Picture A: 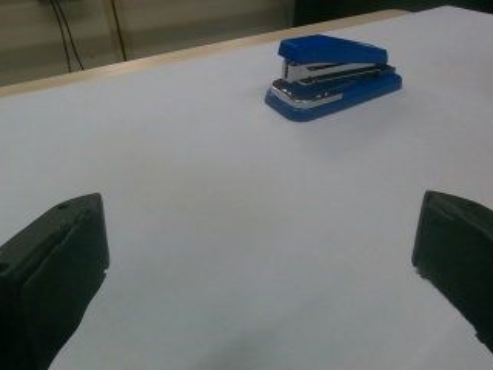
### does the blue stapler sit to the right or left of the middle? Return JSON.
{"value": "right"}

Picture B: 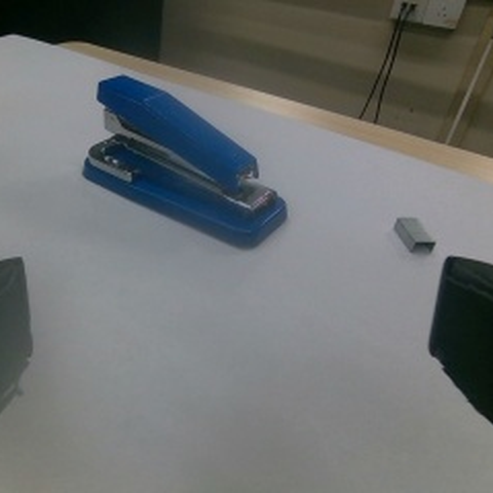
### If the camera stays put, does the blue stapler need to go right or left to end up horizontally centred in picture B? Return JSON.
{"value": "right"}

